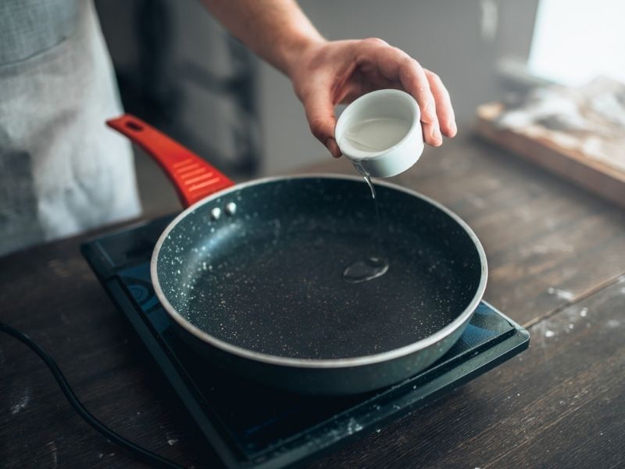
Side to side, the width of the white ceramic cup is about 7.2 cm.
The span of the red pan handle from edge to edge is 3.0 cm.
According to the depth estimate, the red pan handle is 75.6 cm from the camera.
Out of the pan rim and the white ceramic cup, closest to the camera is the pan rim.
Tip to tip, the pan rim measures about 22.7 cm.
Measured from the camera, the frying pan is 70.7 cm away.
